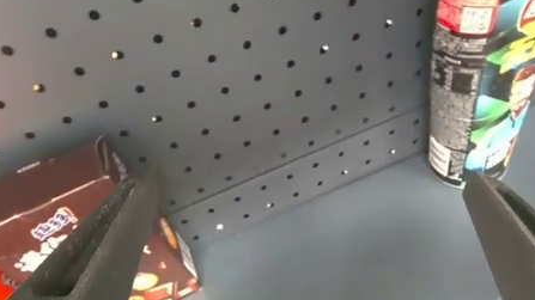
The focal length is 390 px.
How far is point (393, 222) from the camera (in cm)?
34.3
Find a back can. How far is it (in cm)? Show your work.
Pixel: (486, 81)
Edges: (431, 74), (534, 89)
Apparent size = sqrt((534 - 431)^2 + (89 - 74)^2) = 104 px
Actual size: about 7.4 cm
Depth = focal length * actual size / apparent size = 390 * 7.4 / 104 = 27.8 cm
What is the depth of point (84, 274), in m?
0.082
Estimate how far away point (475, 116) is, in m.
0.283
